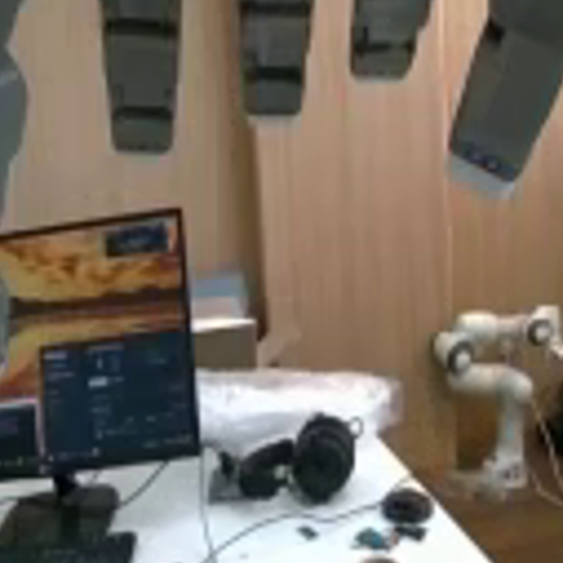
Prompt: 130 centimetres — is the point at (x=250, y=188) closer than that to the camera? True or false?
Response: False

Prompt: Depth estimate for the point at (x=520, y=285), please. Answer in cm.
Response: Somewhere near 292.1 centimetres.

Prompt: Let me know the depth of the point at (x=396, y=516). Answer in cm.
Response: Looks like 95.4 centimetres.

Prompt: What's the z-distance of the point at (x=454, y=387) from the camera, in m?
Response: It's roughly 2.559 metres from the lens.

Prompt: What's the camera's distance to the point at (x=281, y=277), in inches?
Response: The point at (x=281, y=277) sits about 103.3 inches away.

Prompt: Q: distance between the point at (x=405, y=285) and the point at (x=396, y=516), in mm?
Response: Roughly 1839 millimetres in a straight line.

